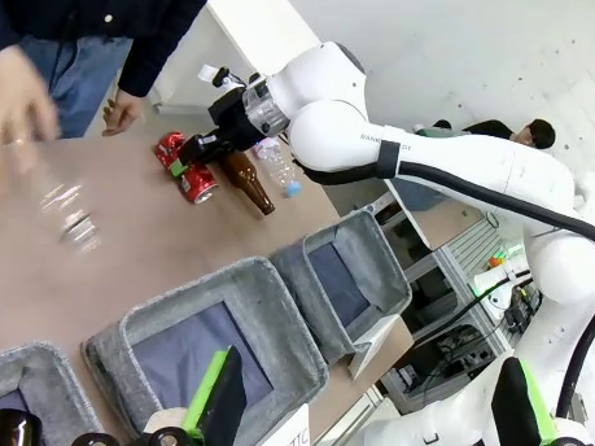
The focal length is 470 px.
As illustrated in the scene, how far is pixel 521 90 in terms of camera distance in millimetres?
2822

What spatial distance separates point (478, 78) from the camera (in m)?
2.984

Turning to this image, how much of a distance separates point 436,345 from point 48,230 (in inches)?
85.76

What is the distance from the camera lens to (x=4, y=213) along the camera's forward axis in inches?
21.61

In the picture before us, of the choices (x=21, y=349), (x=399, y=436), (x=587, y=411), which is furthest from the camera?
(x=587, y=411)

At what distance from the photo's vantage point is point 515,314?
198.3 centimetres

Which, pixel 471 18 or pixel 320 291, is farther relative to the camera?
pixel 471 18

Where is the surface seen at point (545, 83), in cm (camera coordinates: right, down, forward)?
(161.2, -94.9, 272.1)

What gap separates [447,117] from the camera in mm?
3188

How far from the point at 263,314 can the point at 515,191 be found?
16.05 inches

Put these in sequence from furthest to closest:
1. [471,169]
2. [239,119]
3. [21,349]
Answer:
[239,119], [471,169], [21,349]

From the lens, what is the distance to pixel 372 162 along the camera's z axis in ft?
1.934

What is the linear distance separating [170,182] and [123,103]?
0.634 feet

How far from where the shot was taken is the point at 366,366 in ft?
2.740

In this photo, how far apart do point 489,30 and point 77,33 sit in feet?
9.656

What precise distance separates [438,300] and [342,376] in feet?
5.649

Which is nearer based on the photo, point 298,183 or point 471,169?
point 471,169

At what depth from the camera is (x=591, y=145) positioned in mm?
2607

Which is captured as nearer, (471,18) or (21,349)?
(21,349)

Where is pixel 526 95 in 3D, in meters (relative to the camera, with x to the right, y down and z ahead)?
(1.515, -0.879, 2.814)

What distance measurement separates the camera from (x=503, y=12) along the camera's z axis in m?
2.764

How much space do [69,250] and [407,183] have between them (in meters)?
1.494

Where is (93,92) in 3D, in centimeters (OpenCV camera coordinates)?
(-38.8, -24.8, 81.5)
